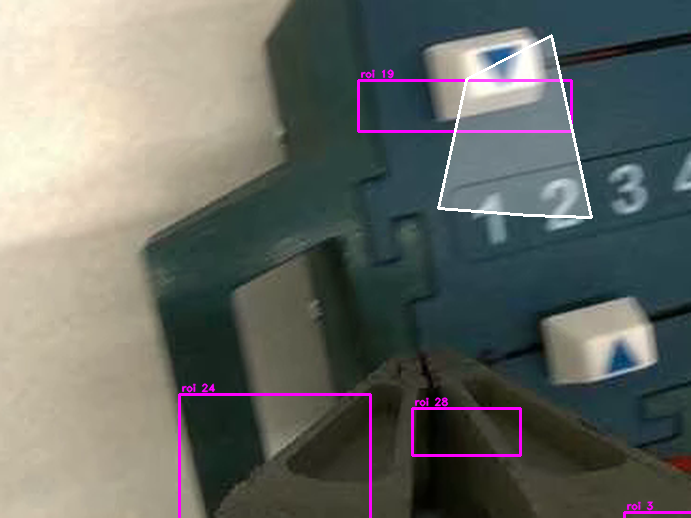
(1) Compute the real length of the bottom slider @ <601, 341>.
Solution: 0.021 metres.
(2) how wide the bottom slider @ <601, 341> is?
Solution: 0.015 metres.
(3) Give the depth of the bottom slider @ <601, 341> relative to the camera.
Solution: 0.155 metres.
